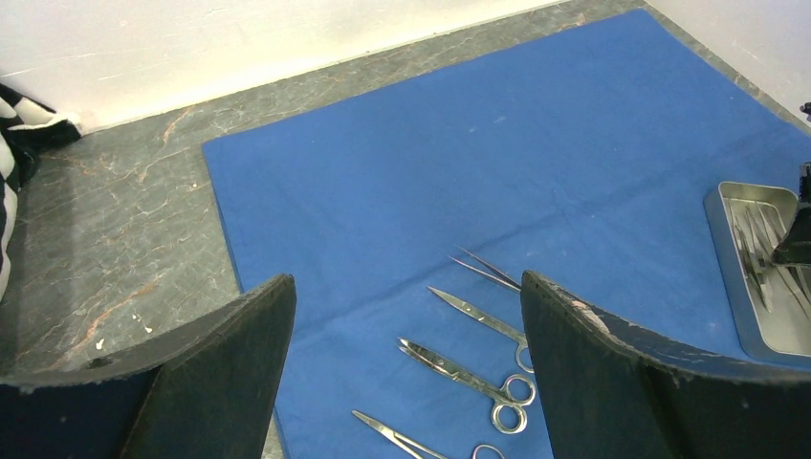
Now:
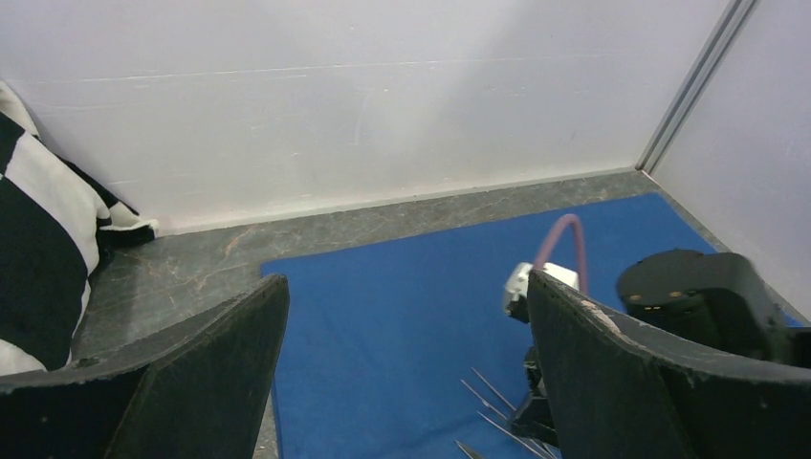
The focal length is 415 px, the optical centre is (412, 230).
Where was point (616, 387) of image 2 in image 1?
on the gripper
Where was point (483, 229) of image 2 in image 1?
[445, 74]
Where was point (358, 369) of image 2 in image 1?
[321, 234]
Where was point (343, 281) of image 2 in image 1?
[295, 150]
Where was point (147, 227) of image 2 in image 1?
[66, 122]
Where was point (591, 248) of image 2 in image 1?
[567, 78]
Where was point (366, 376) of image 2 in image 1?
[330, 239]
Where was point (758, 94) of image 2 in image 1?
out of view
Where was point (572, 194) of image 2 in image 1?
[545, 24]
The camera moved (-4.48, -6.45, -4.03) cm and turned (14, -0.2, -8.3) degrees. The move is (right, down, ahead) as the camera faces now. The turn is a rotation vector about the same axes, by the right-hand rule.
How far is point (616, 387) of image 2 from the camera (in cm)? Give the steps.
In image 1: it moves with the camera, so can't triangulate
Estimated depth: about 8.5 cm
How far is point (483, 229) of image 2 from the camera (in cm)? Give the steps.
In image 1: (445, 74)
Lens distortion: small
Without the rotation = (445, 74) rotated by (-14, 0.2, 8.3) degrees = (458, 188)
Parallax in y = 188 - 229 = -41 px
Pixels from centre = 188 - 230 = -42 px
Depth = (focal length * move down - pixels from centre * move ahead) / parallax = (415 * (-6.45) - (-42) * (-4.03)) / (-41) = (-2676.75 - 169.26) / (-41) = -2846.01 / (-41) = 69.4 cm
